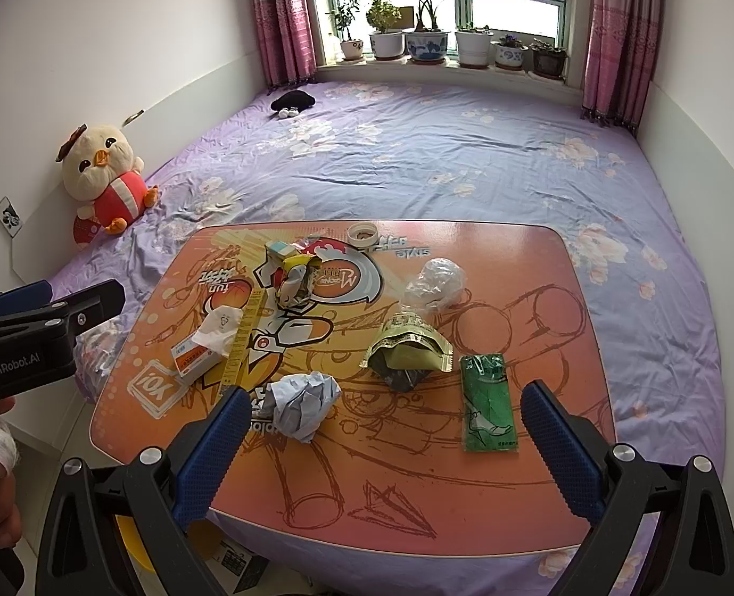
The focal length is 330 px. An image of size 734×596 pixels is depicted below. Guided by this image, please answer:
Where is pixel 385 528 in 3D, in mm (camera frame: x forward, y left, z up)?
(204, -11, -176)

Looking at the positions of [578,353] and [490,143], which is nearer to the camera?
[578,353]

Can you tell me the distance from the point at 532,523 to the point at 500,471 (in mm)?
54

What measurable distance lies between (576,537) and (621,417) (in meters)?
0.385

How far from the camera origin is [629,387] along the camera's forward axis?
447 millimetres

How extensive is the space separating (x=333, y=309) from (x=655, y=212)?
1044 millimetres

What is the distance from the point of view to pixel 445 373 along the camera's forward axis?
28.3 cm

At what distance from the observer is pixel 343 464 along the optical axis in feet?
0.797

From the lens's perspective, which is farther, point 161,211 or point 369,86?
point 369,86

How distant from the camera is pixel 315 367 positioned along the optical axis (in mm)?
306

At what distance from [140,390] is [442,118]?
139.3 centimetres

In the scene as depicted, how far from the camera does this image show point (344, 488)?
23.0cm

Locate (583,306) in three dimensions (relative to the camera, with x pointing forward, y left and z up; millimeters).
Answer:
(304, -238, -10)

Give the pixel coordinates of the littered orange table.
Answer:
(544, 478)

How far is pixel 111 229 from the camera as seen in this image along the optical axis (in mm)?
912

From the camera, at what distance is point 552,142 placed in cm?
104.0

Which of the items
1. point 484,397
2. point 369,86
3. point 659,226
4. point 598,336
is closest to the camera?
point 484,397

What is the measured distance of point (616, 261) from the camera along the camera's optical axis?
2.090ft
